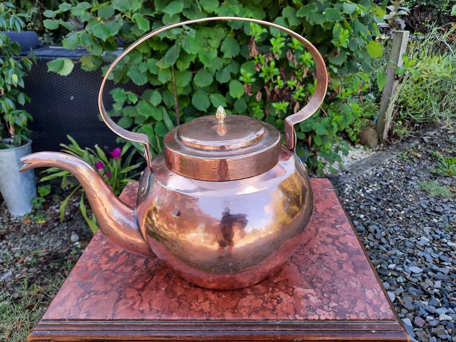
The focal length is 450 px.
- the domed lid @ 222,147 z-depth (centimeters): 59.8
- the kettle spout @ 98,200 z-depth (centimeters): 64.2
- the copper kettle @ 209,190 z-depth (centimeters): 59.3
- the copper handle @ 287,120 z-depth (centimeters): 71.3
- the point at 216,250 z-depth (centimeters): 58.5
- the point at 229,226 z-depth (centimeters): 58.1
